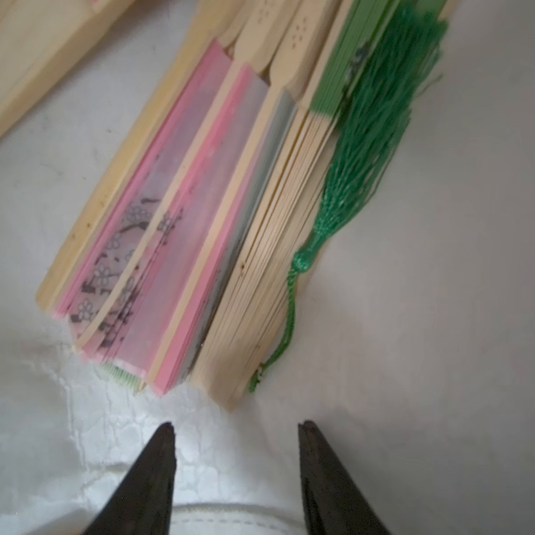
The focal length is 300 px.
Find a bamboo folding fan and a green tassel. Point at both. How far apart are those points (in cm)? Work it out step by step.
Bamboo folding fan: at (253, 157), depth ≈ 10.0 cm
Green tassel: at (378, 106), depth ≈ 9.8 cm
Offset in the image plane ≈ 4.3 cm
Depth offset = 10.0 - 9.8 = 0.2 cm
Distance = √(offset in the image plane² + depth offset²) = √(4.3² + 0.2²) = 4.3 cm
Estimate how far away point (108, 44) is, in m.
0.125
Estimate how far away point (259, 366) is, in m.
0.124
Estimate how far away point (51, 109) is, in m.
0.126
